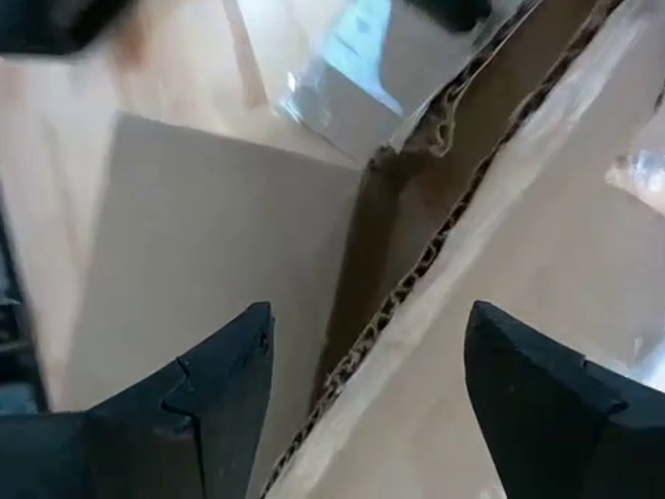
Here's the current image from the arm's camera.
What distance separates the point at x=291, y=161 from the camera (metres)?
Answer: 0.361 metres.
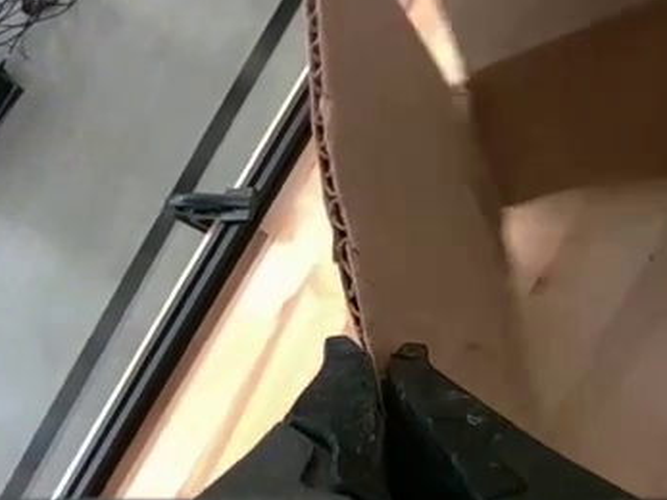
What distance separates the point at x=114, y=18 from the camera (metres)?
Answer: 2.056 metres.
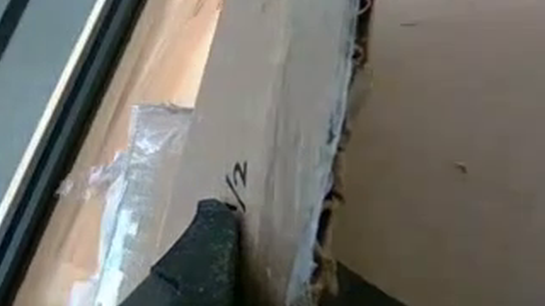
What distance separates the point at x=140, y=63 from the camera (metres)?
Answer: 0.374 metres.
